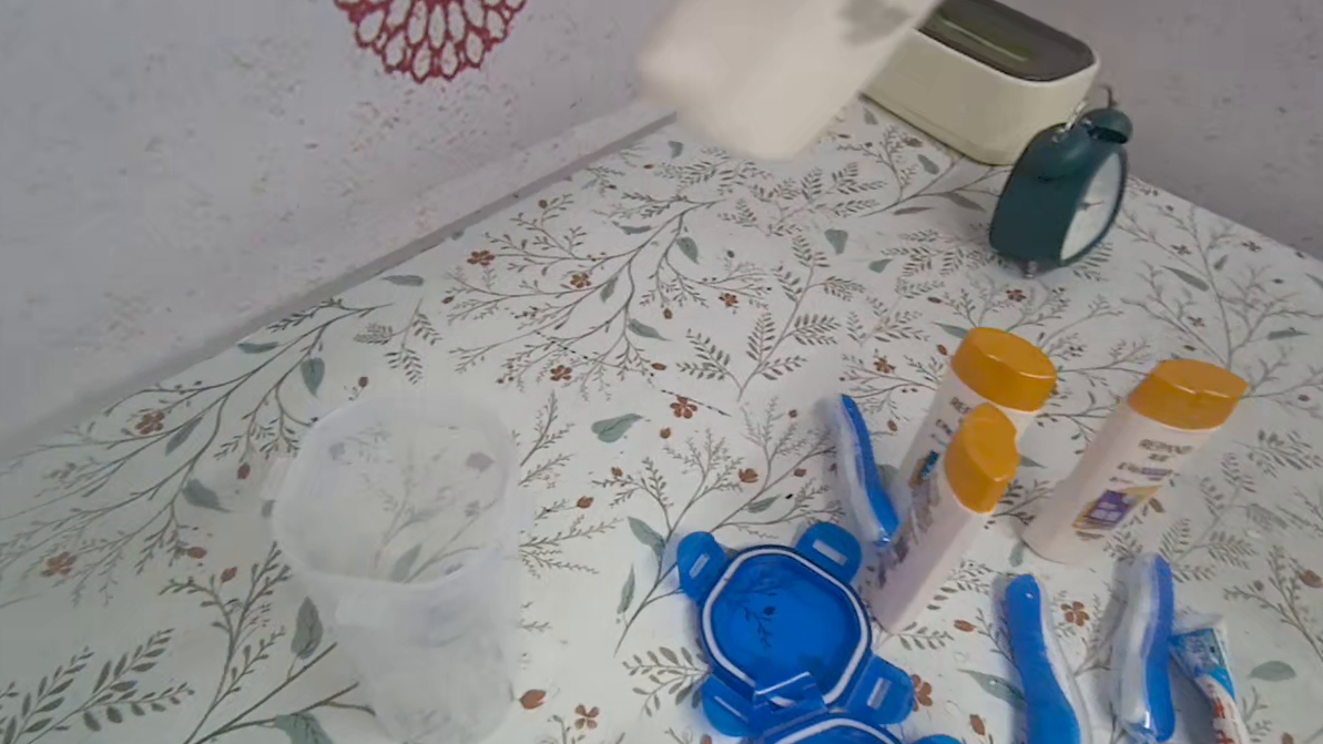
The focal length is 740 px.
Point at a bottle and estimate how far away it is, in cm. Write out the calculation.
Pixel: (1182, 401)
Edge pixels: (1100, 429), (1160, 486)
Apparent size = √((1160 - 1100)² + (486 - 429)²) = 83 px
True size ≈ 3.9 cm
Distance = focal length × true size / apparent size = 740 × 3.9 / 83 = 34.8 cm
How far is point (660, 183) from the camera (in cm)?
60.5
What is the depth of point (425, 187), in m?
0.550
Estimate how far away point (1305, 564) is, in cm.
41.5
